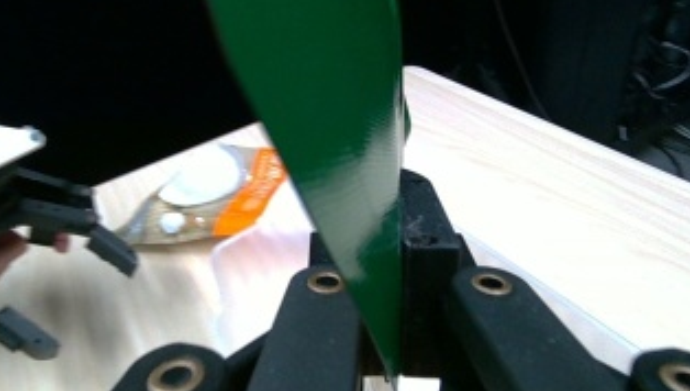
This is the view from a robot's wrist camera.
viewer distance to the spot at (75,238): 46.8 centimeters
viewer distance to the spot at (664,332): 32.4 centimeters
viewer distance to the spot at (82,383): 33.8 centimeters
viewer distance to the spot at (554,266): 37.6 centimeters
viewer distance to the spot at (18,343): 27.3 centimeters
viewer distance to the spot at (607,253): 37.9 centimeters
